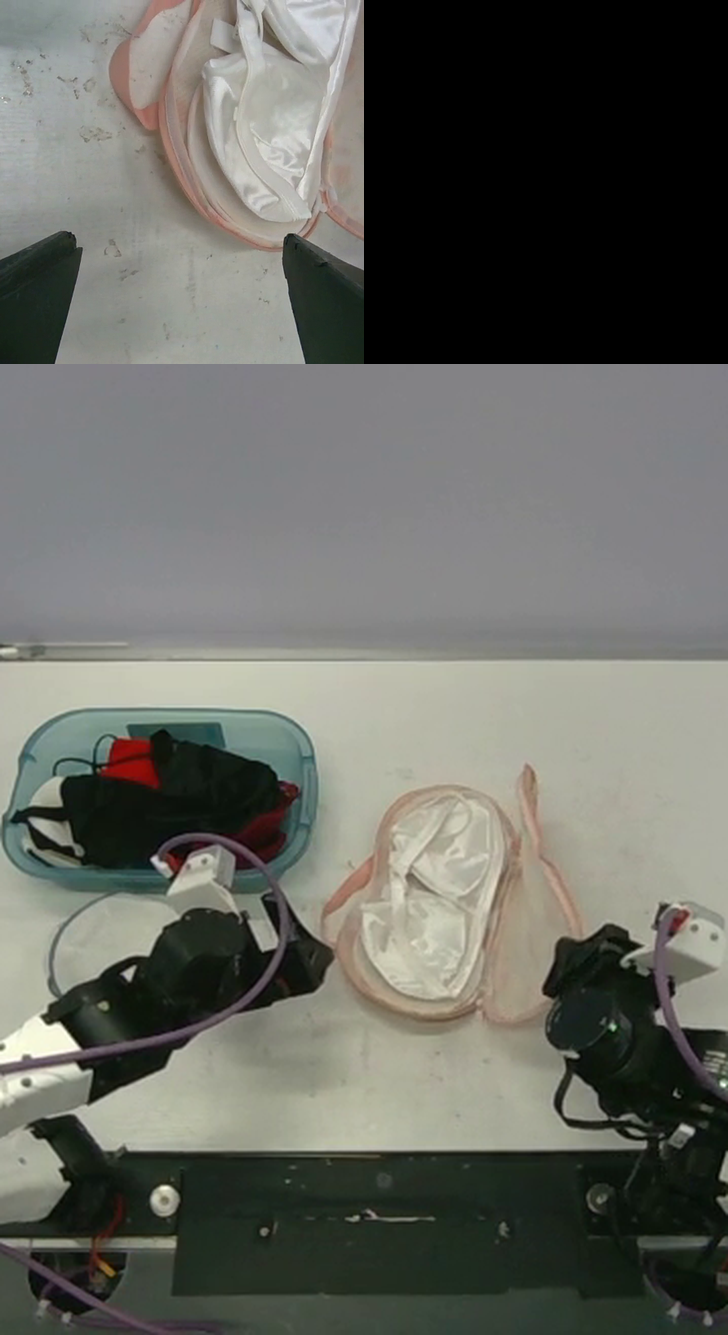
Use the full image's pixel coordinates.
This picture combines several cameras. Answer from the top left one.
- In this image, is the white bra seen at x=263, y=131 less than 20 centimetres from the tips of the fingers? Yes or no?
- yes
